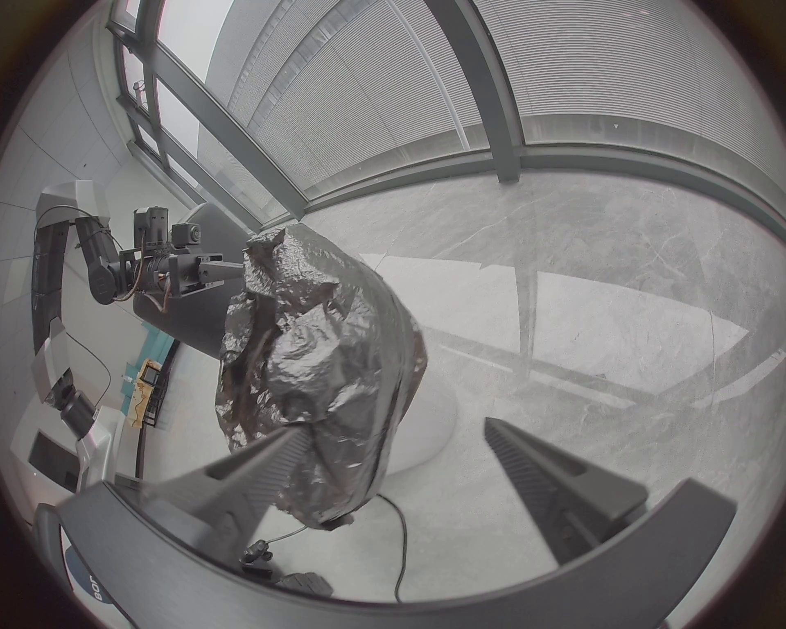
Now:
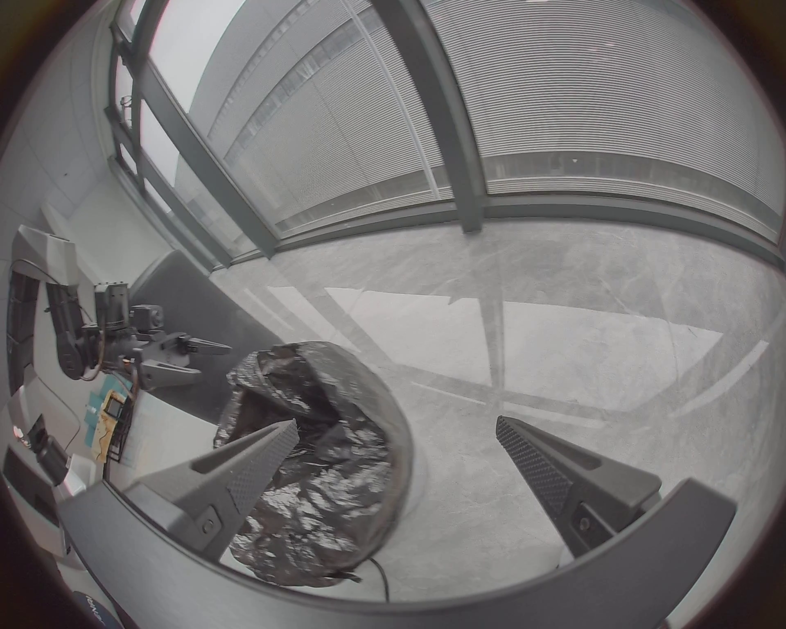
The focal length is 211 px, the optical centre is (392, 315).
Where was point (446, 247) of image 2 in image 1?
[481, 196]
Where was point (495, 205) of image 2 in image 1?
[533, 155]
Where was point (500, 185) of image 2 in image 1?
[538, 139]
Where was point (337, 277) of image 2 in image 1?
[369, 230]
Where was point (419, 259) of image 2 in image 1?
[453, 209]
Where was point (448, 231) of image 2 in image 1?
[484, 181]
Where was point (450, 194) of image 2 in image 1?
[485, 145]
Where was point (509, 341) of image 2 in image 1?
[545, 286]
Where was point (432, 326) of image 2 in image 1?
[465, 271]
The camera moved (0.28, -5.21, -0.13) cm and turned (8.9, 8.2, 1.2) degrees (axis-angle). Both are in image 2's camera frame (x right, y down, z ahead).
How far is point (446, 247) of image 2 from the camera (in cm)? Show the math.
Same point in image 1: (481, 196)
Lens distortion: too large to triangulate
Depth by eye ≈ 62.1 cm
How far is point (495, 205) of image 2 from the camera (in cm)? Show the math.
Same point in image 1: (533, 155)
Lens distortion: too large to triangulate
Depth by eye ≈ 59.0 cm
